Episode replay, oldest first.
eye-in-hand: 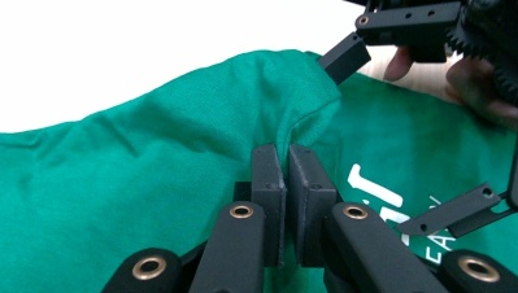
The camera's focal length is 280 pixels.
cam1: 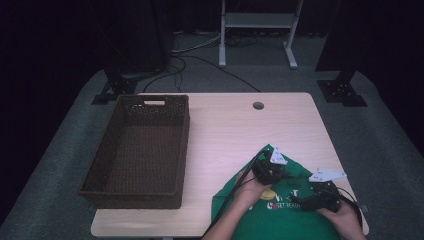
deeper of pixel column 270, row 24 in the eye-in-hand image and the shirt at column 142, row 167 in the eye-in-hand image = pixel column 270, row 24 in the eye-in-hand image
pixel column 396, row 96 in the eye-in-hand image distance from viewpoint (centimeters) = 19.3
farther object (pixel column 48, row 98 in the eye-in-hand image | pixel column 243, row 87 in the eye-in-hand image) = pixel column 48, row 98 in the eye-in-hand image
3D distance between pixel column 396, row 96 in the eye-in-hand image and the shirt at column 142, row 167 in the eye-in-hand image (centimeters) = 16.8
